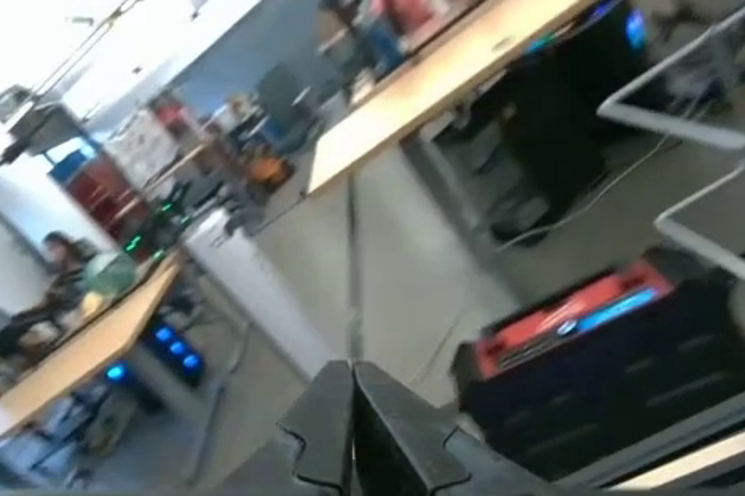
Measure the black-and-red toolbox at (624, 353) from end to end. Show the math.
Real size ≈ 50.5 cm
Endpoints: (478, 423), (727, 305)
Size in the image = √((727 - 478)² + (423 - 305)²) = 276 px
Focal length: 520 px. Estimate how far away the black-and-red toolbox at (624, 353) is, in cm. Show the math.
Depth = focal length × real size / size in the image = 520 × 50.5 / 276 = 95.1 cm
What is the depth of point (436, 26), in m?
2.039
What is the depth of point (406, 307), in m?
2.335
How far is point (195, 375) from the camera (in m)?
3.032
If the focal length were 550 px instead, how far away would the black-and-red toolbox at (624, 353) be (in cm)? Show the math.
Depth = focal length × real size / size in the image = 550 × 50.5 / 276 = 100.6 cm
